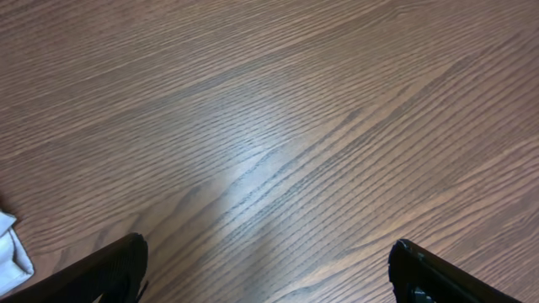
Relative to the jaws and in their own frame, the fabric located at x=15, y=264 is 19.6 centimeters left, 9.8 centimeters down and 7.8 centimeters forward.
